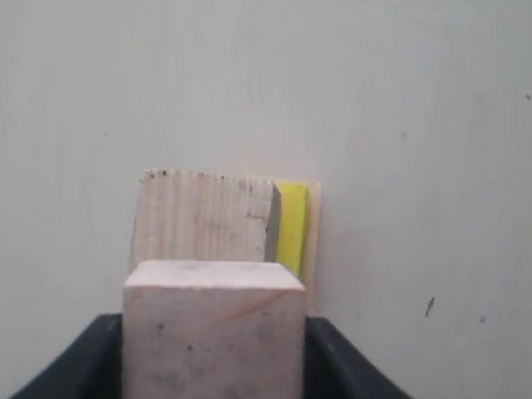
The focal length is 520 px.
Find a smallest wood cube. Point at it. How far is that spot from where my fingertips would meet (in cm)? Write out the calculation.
Where the fingertips would meet: at (219, 354), depth ~ 12.0 cm
Smallest wood cube: at (212, 328), depth ~ 10.8 cm
Forward = object depth - fingertip depth = 10.8 - 12.0 = -1.2 cm
Right of the fingertips ~ -0.2 cm
Down from the fingertips ~ -0.8 cm
Distance = sqrt(forward**2 + right**2 + down**2) = sqrt((-1.2)**2 + (-0.2)**2 + (-0.8)**2) = 1.5 cm
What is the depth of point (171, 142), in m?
0.392
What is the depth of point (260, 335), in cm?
10.9
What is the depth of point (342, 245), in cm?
35.9
